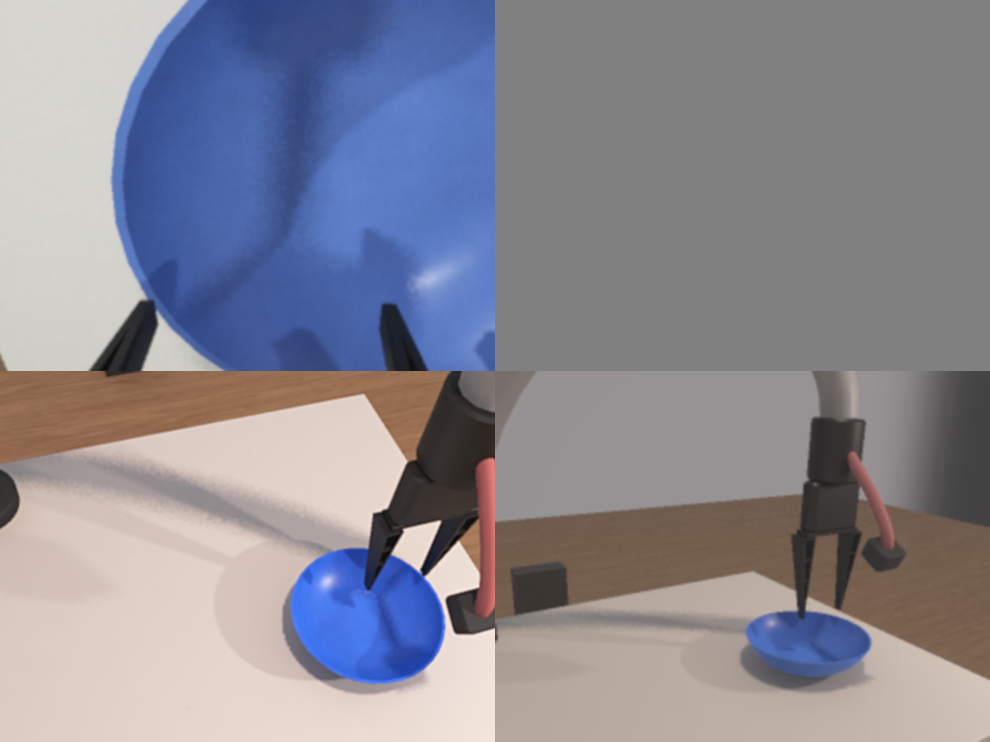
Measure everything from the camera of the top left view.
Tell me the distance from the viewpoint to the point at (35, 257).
About 19.5cm
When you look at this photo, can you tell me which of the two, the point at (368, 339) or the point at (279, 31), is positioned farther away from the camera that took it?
The point at (368, 339)
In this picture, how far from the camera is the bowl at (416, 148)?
About 15.3cm
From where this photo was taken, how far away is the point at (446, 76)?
About 14.1cm
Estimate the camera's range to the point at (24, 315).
About 21.2cm
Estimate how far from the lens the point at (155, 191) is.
About 14.3cm
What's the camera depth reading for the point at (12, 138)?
About 17.1cm
